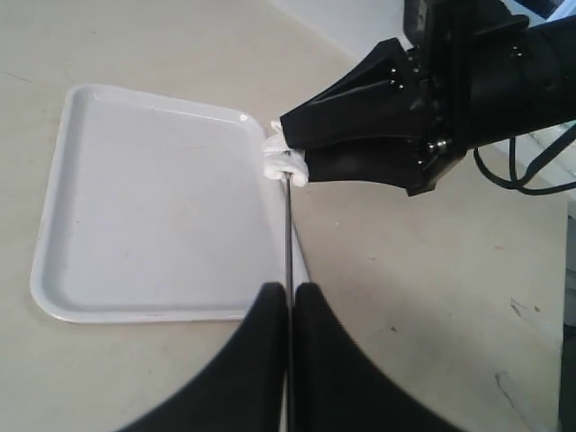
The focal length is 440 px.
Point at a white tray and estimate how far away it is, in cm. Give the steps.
Location: (163, 222)
Endpoints: (46, 195), (283, 240)
Size in pixels = sqrt((283 - 46)^2 + (240 - 195)^2) = 241 px
Real size ≈ 18.7 cm
Distance from the camera = focal length * real size / size in pixels = 440 * 18.7 / 241 = 34.1 cm
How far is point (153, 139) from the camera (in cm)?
42.2
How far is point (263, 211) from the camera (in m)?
0.41
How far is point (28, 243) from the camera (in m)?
0.30
